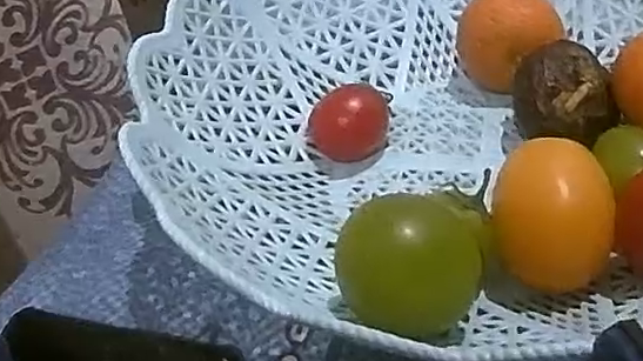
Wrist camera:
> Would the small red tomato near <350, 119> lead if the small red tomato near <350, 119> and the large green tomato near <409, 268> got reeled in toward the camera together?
No
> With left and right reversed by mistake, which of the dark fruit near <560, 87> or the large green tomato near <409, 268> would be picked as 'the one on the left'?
The dark fruit
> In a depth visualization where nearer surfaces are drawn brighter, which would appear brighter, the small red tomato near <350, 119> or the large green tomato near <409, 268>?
The large green tomato
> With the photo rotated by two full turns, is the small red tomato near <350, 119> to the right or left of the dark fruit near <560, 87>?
Left
